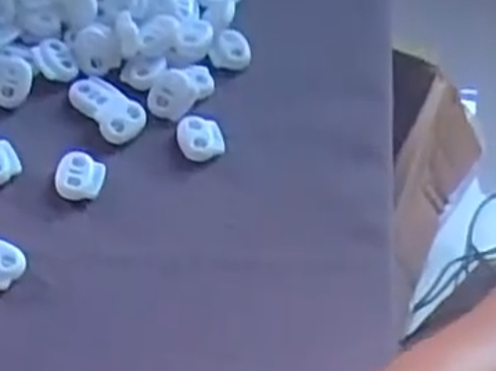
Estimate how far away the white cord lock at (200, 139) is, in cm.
38.4
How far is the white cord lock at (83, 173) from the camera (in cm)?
36.4
